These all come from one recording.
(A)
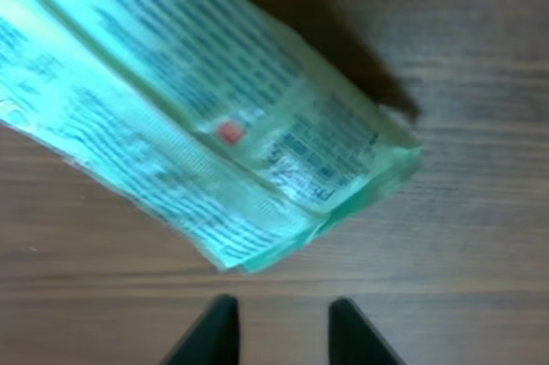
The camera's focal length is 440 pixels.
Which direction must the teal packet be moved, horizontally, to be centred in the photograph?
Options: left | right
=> right
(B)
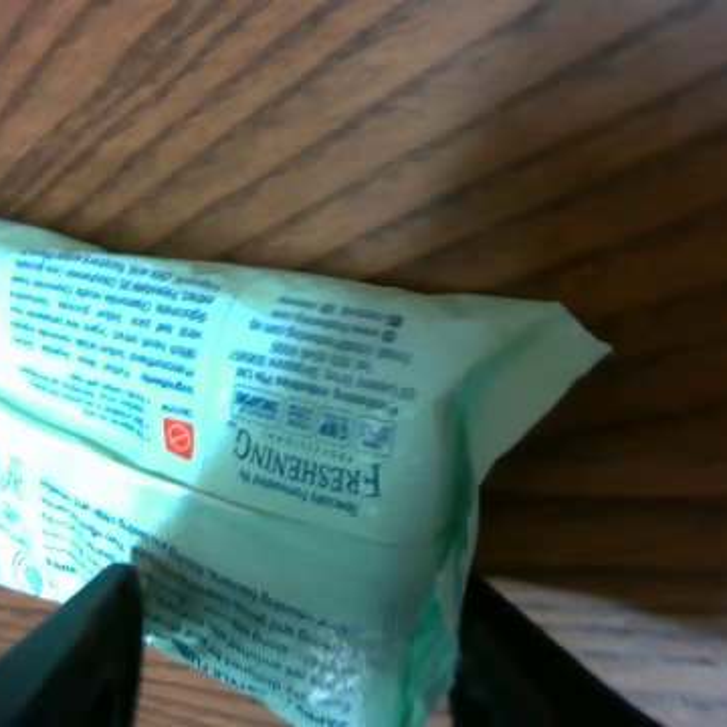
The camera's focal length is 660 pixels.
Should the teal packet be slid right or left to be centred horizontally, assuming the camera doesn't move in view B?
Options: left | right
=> right
